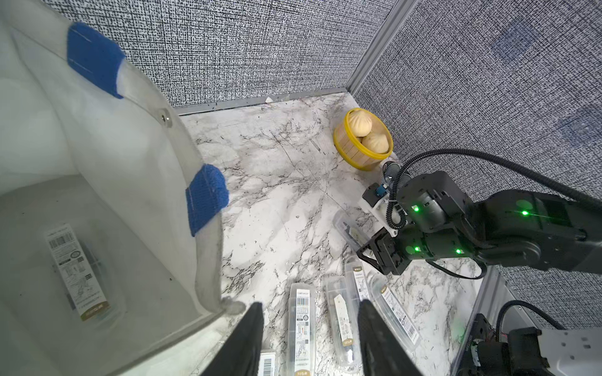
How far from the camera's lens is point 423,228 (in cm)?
28.9

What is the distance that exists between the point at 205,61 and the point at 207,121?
4.21 inches

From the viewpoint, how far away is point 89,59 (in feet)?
0.541

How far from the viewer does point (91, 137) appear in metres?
0.214

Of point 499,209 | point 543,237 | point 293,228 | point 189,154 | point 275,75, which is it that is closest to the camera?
point 189,154

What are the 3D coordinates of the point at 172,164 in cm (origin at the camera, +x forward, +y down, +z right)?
(18.4, -2.2, -11.8)

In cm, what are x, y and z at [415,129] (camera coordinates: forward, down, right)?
(70.3, -19.2, 36.2)

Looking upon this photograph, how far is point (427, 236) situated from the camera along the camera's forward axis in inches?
11.93

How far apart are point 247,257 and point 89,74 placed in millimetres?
274

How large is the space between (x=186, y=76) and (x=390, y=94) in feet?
2.031

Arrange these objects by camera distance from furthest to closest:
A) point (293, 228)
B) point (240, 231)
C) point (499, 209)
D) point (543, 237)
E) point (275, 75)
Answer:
point (275, 75)
point (293, 228)
point (240, 231)
point (499, 209)
point (543, 237)

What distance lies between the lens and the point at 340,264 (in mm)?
427

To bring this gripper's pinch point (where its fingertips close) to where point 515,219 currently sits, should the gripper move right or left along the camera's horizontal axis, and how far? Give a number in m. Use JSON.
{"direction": "right", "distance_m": 0.225}

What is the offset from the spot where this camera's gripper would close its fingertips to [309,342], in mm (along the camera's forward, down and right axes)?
(233, 170, 4)

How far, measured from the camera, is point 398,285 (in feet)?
1.541

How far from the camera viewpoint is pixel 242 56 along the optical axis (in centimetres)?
45.3

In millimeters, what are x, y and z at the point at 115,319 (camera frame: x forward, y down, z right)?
(244, 139, -223)

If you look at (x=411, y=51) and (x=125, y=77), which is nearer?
(x=125, y=77)

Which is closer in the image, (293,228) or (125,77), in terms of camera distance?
(125,77)

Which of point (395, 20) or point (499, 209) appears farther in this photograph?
point (395, 20)

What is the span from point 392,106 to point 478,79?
0.236 m

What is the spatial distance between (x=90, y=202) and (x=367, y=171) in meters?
0.564

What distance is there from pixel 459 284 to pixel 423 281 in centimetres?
13.7

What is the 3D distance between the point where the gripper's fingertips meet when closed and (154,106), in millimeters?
193

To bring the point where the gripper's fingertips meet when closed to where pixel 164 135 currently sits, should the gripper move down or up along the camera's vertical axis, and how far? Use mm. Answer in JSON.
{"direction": "up", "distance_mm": 96}

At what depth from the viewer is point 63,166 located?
27.0 centimetres

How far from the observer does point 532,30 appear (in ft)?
1.519
